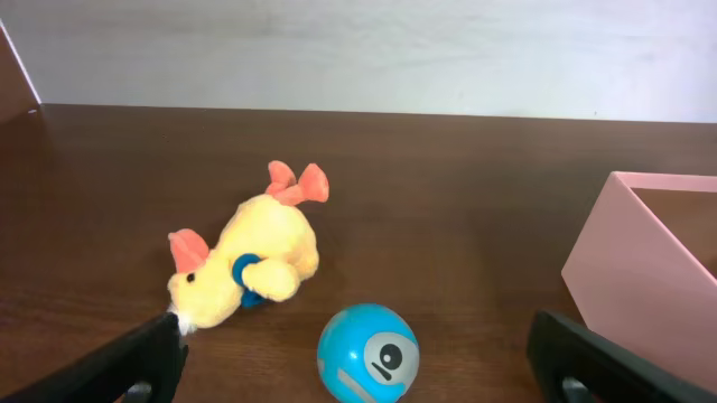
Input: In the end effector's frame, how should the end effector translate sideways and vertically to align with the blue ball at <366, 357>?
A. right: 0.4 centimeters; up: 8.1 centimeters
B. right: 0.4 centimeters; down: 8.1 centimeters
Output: B
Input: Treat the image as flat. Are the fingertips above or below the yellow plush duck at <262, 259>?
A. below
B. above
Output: A
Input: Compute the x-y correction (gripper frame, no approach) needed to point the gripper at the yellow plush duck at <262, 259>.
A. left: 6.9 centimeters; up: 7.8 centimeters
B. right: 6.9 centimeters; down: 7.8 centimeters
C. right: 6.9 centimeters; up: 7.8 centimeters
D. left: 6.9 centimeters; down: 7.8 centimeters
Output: D
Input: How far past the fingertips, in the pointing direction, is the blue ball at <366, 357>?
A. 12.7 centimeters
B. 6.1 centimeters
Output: B
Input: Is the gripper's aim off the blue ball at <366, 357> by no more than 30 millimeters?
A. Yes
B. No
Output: B
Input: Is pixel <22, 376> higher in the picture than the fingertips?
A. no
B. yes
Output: A
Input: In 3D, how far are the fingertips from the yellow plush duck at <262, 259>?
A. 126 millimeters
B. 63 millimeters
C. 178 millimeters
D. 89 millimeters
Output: C
